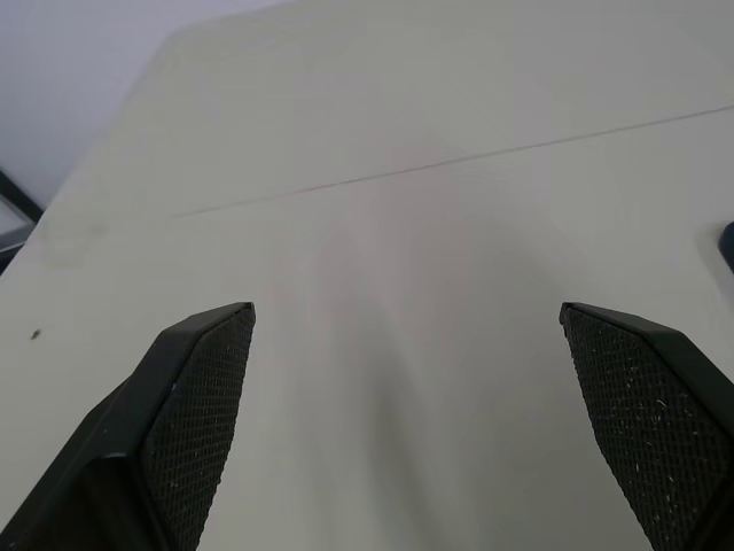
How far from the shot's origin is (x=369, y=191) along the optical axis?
25.4cm

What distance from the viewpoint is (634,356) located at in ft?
0.244

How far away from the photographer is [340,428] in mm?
164

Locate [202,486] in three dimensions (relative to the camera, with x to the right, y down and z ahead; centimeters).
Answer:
(-2.6, 3.3, 7.1)

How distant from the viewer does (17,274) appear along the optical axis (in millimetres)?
279

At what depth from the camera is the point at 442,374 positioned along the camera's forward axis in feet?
0.554

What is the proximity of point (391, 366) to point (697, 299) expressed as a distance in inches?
4.69

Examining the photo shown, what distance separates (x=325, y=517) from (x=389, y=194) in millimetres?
163

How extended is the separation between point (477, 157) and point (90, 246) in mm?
242

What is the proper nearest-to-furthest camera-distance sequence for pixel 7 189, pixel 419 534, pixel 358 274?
1. pixel 419 534
2. pixel 358 274
3. pixel 7 189

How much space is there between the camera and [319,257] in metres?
0.226

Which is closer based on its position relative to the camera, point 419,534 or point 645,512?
point 645,512

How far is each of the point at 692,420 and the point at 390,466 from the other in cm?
10.6

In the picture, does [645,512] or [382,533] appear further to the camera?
[382,533]

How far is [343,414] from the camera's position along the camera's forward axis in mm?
167

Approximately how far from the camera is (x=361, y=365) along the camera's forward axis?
18.0 cm

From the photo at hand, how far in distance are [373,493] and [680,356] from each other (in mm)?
108

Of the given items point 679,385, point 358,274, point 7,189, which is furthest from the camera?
point 7,189

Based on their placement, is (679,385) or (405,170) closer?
(679,385)

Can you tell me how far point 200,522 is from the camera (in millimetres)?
70

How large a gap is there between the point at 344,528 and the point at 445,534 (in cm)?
3.2

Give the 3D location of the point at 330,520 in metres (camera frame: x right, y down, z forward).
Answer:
(-0.012, 0.078, 0.144)

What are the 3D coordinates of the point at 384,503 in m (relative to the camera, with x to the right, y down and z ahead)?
(0.006, 0.073, 0.144)
